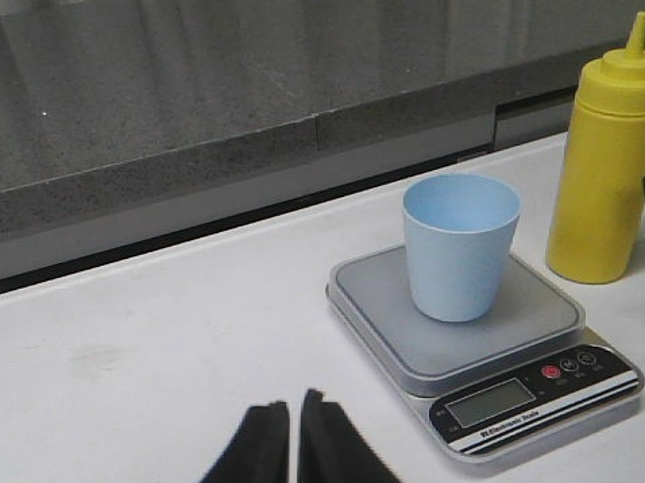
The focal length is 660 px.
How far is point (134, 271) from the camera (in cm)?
60.5
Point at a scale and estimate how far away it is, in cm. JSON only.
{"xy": [513, 383], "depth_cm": 43.4}
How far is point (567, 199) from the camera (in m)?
0.508
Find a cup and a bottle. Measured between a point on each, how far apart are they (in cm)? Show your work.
Cup: at (459, 215), depth ≈ 46.4 cm
Bottle: at (624, 97), depth ≈ 43.7 cm
Difference in the image plane ≈ 12.4 cm
Depth difference = 46.4 - 43.7 = 2.7 cm
Distance = √(difference in the image plane² + depth difference²) = √(12.4² + 2.7²) = 12.7 cm
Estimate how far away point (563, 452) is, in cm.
41.2
